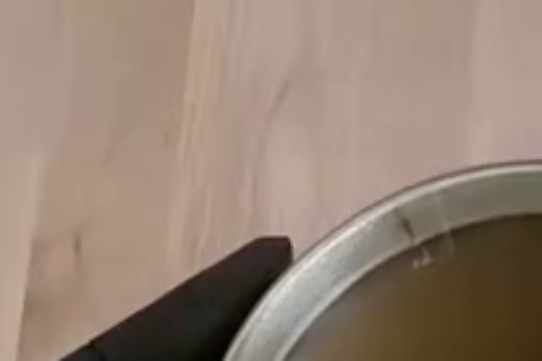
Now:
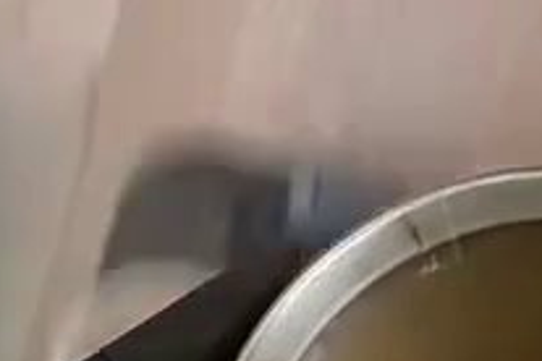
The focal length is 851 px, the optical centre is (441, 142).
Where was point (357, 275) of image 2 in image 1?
moved
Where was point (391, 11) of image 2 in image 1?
out of view
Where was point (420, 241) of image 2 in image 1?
moved
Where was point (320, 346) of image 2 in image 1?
moved
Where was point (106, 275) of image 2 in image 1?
out of view
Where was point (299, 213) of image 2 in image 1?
out of view
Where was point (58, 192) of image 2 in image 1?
out of view
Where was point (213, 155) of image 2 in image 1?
out of view
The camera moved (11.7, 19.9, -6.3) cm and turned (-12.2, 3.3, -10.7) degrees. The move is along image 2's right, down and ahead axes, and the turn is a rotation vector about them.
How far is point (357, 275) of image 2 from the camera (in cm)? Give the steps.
Same point in image 1: it moved, so can't triangulate
Depth ≈ 7.6 cm
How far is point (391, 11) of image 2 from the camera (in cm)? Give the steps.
Same point in image 1: out of view, so can't triangulate
Depth ≈ 31.0 cm
